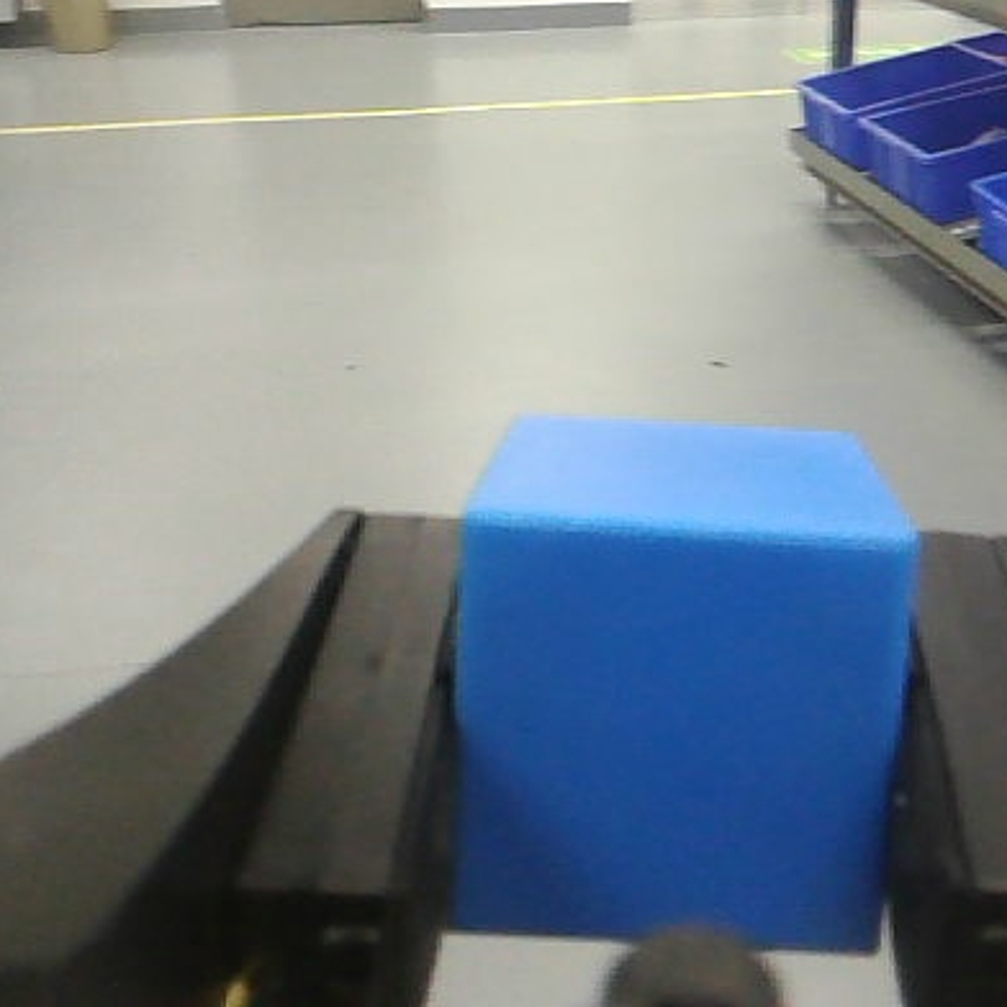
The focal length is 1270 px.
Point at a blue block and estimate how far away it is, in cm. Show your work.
Position in the image: (687, 594)
Edges: (669, 923), (696, 425)
Size in pixels = sqrt((696 - 669)^2 + (923 - 425)^2) = 499 px
True size ≈ 4.0 cm
Distance = focal length * true size / size in pixels = 1270 * 4.0 / 499 = 10.2 cm
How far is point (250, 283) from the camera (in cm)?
280.2
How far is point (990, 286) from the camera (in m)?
2.436
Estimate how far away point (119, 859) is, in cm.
6.7
